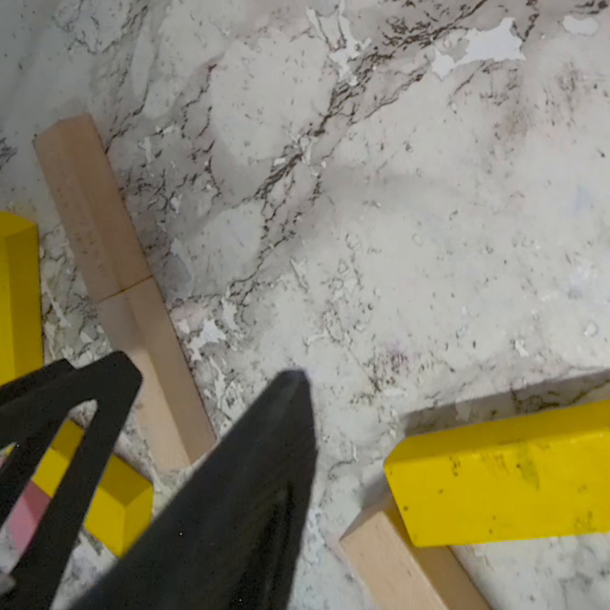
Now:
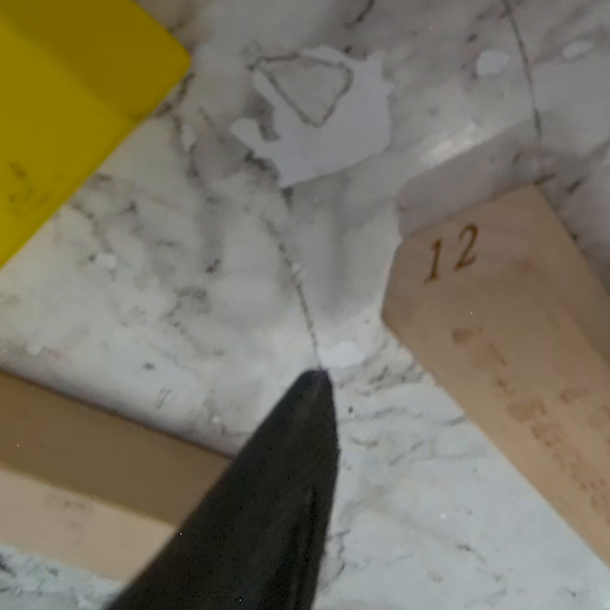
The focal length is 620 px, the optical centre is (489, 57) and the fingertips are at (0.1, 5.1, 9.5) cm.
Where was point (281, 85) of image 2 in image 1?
out of view
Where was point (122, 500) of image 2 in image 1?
out of view
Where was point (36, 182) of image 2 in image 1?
[593, 521]
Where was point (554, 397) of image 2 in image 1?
out of view
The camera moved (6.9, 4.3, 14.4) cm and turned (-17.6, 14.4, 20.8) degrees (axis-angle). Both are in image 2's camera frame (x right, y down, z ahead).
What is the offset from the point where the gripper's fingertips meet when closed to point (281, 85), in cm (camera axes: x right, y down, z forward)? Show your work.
Match in image 1: out of view, so can't triangulate
Estimated depth: about 8.4 cm
Right of the camera = (x - centre x) * depth / focal length = (281 - 489) * 8.4 / 620 = -2.8 cm
Down from the camera = (y - centre y) * depth / focal length = (85 - 57) * 8.4 / 620 = 0.4 cm
Offset = (right, down, depth) - fingertips = (-2.8, 0.4, 8.4) - (0.1, 5.1, 9.5) = (-2.9, -4.7, -1.1) cm
Is that point where the fingertips would close? no
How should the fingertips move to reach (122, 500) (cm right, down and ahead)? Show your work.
Match in image 1: out of view, so can't triangulate
Estimated depth: about 11.7 cm
Right of the camera: about -7.0 cm
Down from the camera: about 7.8 cm
Offset = (right, down, depth) - fingertips = (-7.0, 7.8, 11.7) - (0.1, 5.1, 9.5) = (-7.1, 2.7, 2.2) cm
Is that point where the fingertips would close? no
